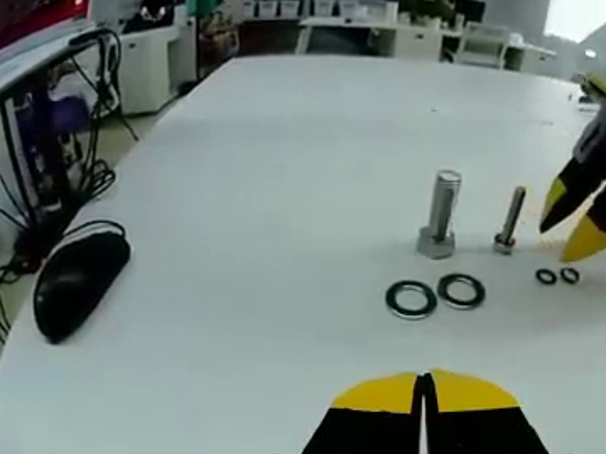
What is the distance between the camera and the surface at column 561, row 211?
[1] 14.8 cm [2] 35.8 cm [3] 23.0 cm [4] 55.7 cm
3
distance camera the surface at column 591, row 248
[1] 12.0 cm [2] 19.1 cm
2
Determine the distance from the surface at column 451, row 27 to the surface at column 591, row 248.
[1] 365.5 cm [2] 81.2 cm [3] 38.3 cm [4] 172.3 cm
1
